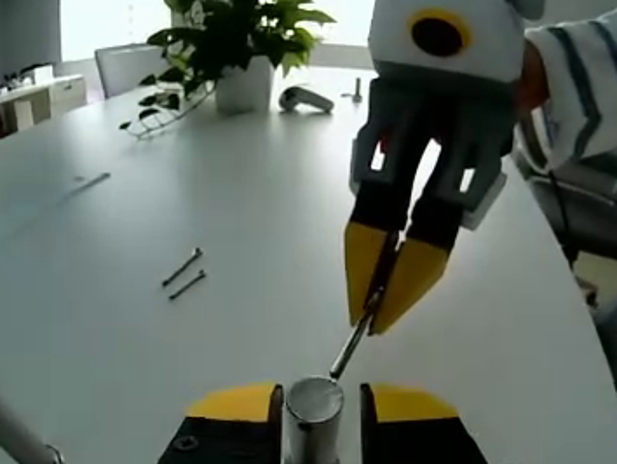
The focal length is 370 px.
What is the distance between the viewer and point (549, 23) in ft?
5.41

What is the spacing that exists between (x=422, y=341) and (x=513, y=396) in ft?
0.23

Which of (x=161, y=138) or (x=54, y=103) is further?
(x=54, y=103)

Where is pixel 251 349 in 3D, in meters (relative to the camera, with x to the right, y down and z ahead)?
(-0.035, 0.072, 0.218)

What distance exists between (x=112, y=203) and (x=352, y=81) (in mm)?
1183

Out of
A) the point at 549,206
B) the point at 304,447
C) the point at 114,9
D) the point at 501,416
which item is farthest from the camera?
the point at 114,9

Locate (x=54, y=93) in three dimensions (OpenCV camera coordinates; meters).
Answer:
(-2.064, -1.105, 2.322)

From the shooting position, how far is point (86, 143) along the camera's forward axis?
60.8 centimetres

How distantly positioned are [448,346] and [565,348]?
0.307ft

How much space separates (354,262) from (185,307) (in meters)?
0.14

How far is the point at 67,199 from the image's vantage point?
393 millimetres

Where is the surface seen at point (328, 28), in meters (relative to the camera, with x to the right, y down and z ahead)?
(0.130, -1.353, 2.201)

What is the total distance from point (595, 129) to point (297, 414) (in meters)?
0.26

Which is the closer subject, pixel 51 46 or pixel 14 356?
pixel 14 356

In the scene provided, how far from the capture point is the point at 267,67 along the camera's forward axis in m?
0.77

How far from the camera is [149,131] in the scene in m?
0.66

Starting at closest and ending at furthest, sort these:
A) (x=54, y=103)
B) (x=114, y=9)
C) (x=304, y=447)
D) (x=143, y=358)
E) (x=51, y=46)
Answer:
(x=304, y=447) < (x=143, y=358) < (x=54, y=103) < (x=114, y=9) < (x=51, y=46)

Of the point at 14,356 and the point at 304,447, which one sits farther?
the point at 14,356

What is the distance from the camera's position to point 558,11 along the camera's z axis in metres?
1.58

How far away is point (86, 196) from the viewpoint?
0.40 m

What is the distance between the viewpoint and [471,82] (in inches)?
6.03

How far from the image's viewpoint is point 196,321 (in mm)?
236

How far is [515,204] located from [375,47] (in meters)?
0.34
